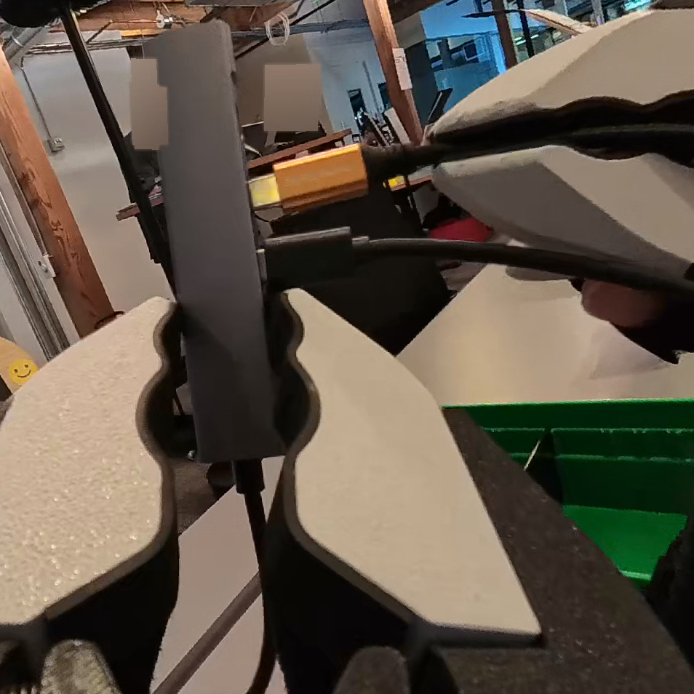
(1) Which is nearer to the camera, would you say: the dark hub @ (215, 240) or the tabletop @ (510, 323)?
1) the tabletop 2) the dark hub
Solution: 2) the dark hub
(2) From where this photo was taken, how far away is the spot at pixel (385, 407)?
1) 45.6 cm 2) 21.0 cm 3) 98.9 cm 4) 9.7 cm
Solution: 4) 9.7 cm
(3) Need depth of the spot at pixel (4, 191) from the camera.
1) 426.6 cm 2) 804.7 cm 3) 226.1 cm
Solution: 1) 426.6 cm
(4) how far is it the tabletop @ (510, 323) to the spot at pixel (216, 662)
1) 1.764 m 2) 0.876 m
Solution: 2) 0.876 m
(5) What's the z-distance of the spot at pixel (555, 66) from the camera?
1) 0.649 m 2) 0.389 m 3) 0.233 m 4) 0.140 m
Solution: 4) 0.140 m
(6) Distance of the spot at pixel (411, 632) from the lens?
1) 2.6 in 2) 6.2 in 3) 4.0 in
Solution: 1) 2.6 in
